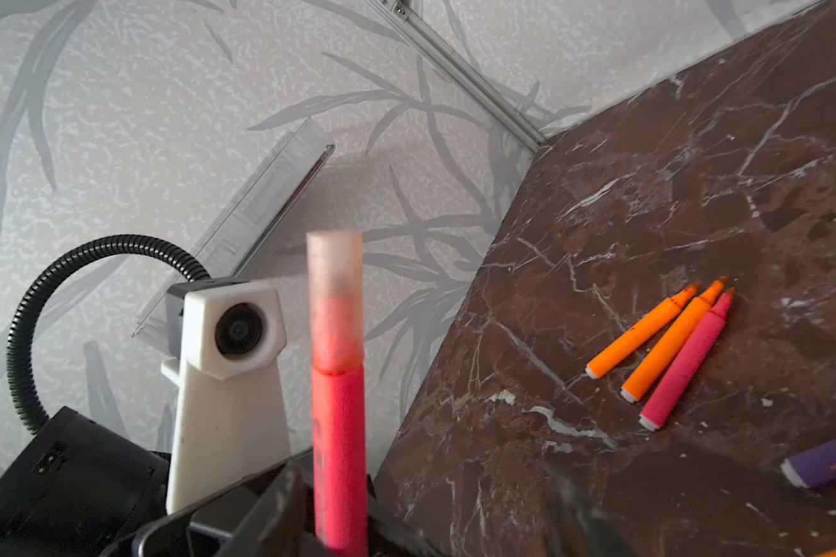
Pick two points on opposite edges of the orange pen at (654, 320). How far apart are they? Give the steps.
Actual span: about 12.2 cm
Endpoints: (588, 375), (700, 284)
Span in pixels = sqrt((700 - 588)^2 + (375 - 284)^2) = 144 px
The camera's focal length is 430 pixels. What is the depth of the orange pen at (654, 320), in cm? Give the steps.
Distance = focal length * actual span / span in pixels = 430 * 12.2 / 144 = 36.4 cm
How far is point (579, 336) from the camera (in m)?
0.461
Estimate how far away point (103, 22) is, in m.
0.635
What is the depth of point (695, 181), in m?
0.448
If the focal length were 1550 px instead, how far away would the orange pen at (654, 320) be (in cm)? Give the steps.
Distance = focal length * actual span / span in pixels = 1550 * 12.2 / 144 = 131.3 cm
